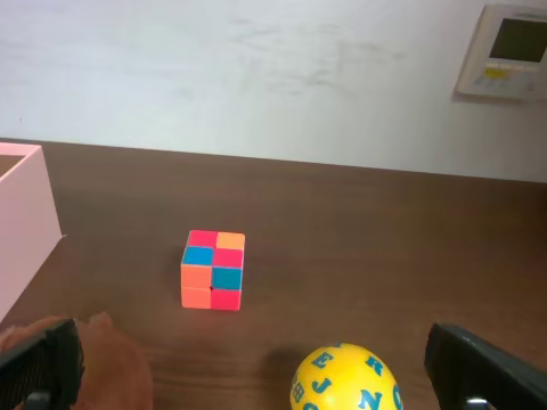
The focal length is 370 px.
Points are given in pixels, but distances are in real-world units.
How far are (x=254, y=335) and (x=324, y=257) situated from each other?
135 mm

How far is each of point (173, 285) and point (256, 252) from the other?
3.91 inches

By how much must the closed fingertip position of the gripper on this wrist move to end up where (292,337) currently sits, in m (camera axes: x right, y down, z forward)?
(0.020, 0.077, 0.216)

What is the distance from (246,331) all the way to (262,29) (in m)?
0.42

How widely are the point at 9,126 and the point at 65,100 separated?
11.1 cm

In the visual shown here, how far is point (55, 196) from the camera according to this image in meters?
0.45

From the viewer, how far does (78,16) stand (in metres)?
0.51

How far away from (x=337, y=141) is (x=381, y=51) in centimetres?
15.0

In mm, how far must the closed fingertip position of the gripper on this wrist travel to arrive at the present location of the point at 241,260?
218

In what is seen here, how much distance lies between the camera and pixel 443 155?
644 millimetres

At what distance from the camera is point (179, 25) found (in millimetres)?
519

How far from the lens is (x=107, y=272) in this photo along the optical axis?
34.7 cm

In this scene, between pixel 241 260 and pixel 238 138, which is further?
pixel 238 138

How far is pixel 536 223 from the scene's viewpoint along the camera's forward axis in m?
0.54

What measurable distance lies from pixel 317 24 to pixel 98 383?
506 millimetres

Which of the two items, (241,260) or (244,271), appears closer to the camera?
(241,260)

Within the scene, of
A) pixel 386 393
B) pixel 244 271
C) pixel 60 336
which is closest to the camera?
pixel 60 336

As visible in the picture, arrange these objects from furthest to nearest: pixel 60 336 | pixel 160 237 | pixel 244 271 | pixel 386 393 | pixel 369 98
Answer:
pixel 369 98 → pixel 160 237 → pixel 244 271 → pixel 386 393 → pixel 60 336

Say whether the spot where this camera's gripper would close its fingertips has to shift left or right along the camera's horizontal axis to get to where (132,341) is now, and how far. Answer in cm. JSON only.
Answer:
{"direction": "left", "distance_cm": 10.7}

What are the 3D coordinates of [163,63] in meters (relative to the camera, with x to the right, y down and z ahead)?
(-0.165, -0.212, 0.544)

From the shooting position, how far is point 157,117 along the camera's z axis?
1.925 feet

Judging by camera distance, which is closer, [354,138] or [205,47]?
[205,47]

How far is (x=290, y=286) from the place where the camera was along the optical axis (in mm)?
364

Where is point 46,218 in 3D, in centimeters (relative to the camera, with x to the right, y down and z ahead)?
(-22.2, 1.3, 35.0)

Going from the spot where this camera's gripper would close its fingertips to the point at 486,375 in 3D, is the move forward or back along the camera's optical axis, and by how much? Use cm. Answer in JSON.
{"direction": "back", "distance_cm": 2.0}

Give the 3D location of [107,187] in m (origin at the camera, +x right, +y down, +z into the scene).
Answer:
(-0.222, -0.024, 0.486)

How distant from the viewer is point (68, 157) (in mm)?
545
